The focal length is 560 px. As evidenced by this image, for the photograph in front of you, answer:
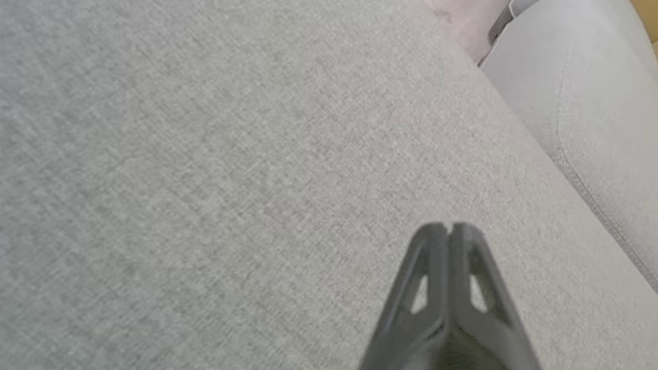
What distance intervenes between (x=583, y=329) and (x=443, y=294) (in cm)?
23.3

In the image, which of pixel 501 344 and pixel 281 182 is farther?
pixel 281 182

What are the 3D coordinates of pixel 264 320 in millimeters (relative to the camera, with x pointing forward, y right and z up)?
(166, -18, -39)

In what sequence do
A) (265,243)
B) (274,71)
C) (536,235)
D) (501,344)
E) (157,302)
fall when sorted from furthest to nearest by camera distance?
(536,235), (274,71), (265,243), (157,302), (501,344)

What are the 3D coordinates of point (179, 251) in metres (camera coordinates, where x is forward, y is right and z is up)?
(0.162, -0.040, -0.018)

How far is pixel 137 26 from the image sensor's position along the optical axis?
0.194 m

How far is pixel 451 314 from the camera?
0.079 meters

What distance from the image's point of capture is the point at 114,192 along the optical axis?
0.160 metres

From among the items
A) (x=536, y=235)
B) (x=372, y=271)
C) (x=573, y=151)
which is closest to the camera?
(x=372, y=271)

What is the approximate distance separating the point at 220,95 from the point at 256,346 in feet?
0.282

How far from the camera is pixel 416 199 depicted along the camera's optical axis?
0.787 ft

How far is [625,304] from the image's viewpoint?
0.342 m

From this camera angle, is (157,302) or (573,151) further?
(573,151)

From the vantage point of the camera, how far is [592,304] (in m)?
0.301

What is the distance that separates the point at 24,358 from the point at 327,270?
86 millimetres

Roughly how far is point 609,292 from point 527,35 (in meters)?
0.900

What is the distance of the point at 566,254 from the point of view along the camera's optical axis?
12.41 inches

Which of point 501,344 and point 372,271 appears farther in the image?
point 372,271

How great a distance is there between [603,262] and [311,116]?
25.2cm

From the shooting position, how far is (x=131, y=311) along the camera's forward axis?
147mm

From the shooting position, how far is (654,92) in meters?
1.184

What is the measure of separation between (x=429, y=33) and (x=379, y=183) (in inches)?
6.94

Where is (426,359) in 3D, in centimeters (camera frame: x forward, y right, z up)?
(7.4, 1.3, -2.4)
